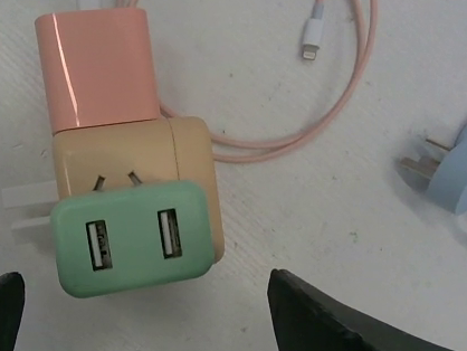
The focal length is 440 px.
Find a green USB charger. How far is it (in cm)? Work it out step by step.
Location: (144, 235)
Edge pixels: (56, 250), (209, 224)
Span in the image = √((209 − 56)² + (250 − 224)²) = 155 px
True span ≈ 4.8 cm
Distance from the camera = focal length × true span / span in the image = 440 × 4.8 / 155 = 13.6 cm
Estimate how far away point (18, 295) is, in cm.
14.5
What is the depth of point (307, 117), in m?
0.224
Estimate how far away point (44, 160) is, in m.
0.202
